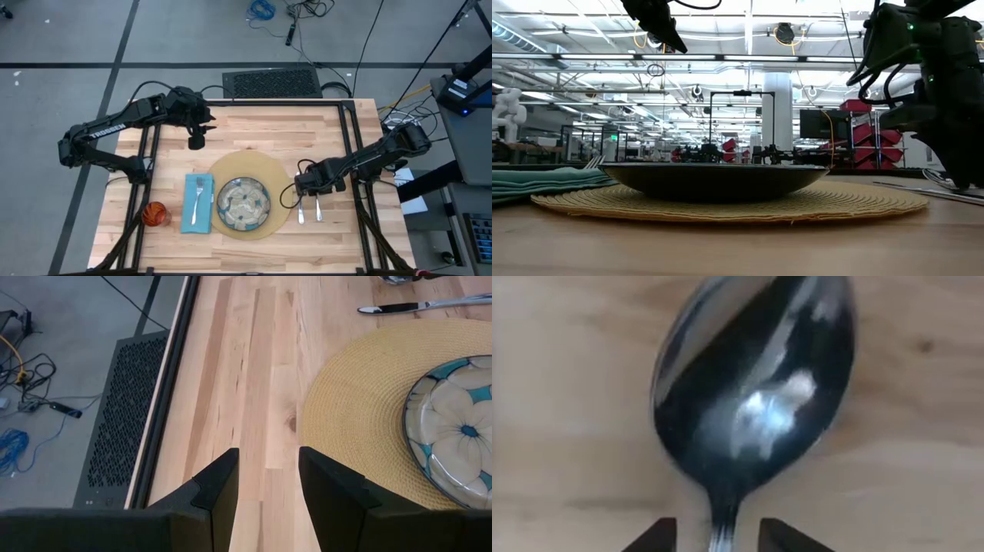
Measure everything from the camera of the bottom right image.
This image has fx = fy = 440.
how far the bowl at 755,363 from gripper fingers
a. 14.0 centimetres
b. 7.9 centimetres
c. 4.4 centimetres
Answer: c
